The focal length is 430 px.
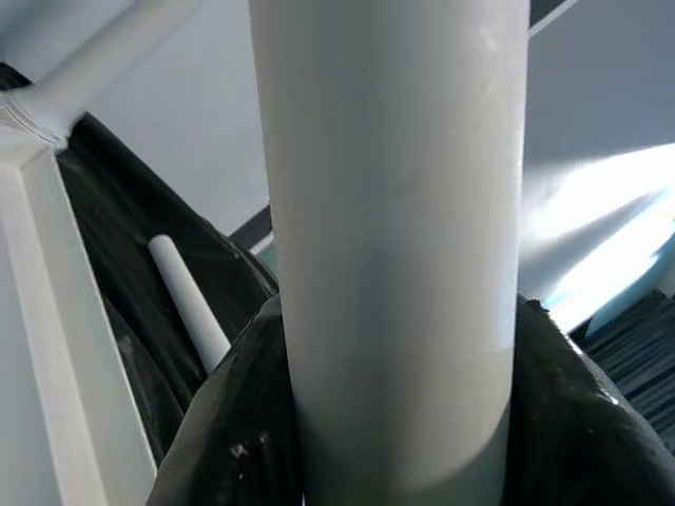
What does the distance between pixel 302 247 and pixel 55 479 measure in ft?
0.80

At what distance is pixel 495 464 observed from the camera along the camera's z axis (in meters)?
0.06

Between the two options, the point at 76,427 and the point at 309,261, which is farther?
the point at 76,427

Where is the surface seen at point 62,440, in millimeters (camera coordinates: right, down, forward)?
(-156, 105, 238)

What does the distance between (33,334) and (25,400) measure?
5.1 centimetres

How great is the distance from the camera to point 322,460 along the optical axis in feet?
0.21

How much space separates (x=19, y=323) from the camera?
0.27 m

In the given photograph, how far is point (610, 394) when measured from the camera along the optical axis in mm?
58

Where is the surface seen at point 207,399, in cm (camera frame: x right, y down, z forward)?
(-1.9, 2.1, 6.1)

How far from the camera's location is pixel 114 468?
0.802 feet

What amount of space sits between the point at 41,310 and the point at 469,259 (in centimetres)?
32.8

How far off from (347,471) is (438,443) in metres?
0.01

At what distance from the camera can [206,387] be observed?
65 millimetres

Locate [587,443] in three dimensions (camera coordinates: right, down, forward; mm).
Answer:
(31, 24, 54)

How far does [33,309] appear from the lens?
28.8cm

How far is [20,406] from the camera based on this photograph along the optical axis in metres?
0.23

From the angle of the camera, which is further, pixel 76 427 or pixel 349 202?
pixel 76 427

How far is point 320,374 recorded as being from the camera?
6.0 cm

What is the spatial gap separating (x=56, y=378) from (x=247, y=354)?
261 millimetres

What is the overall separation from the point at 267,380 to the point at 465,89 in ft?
0.16

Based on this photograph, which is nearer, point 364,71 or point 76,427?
point 364,71
